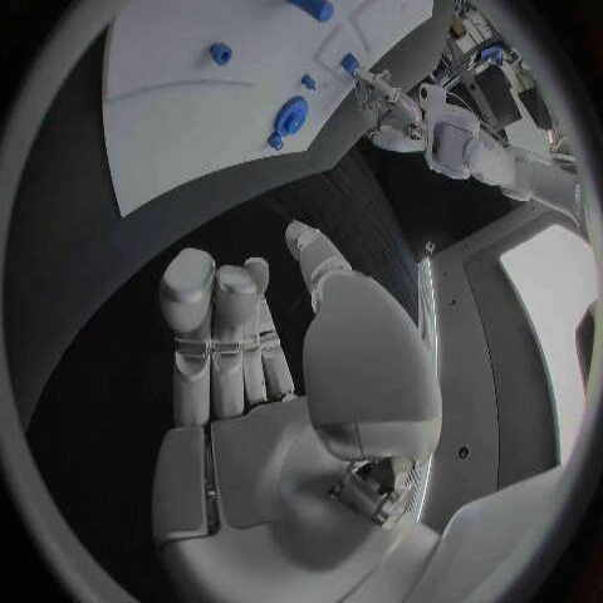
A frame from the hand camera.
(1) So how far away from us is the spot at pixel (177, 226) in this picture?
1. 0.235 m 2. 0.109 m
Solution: 1. 0.235 m
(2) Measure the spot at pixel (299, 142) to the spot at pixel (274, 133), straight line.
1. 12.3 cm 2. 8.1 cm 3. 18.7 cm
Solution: 1. 12.3 cm
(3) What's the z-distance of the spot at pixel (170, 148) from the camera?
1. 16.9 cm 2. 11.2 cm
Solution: 2. 11.2 cm
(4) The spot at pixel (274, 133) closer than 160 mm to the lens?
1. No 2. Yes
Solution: 1. No
